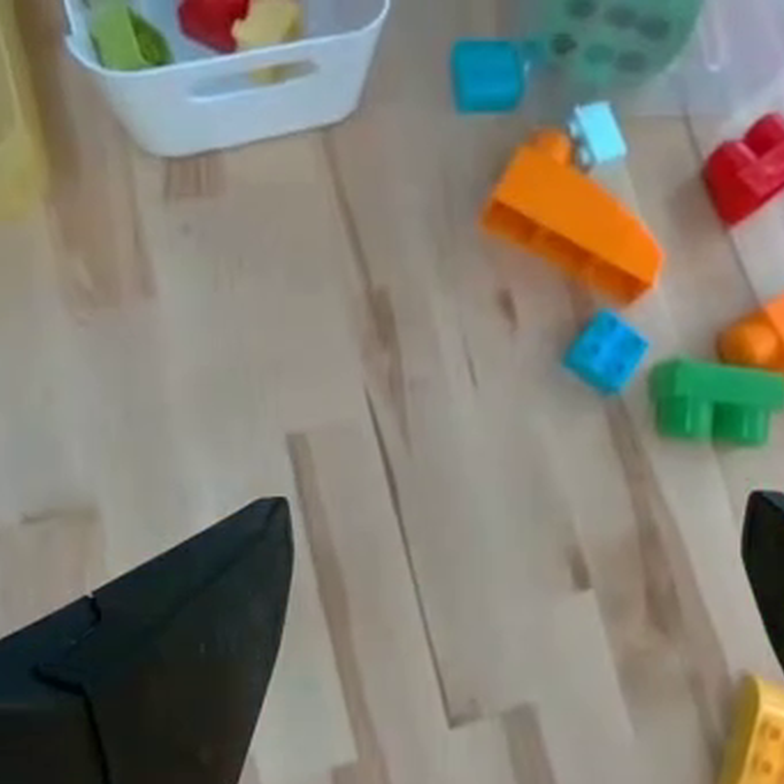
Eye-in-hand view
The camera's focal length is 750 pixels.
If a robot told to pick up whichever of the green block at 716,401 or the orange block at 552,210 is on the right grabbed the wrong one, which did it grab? the orange block
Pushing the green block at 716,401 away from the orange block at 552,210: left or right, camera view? right
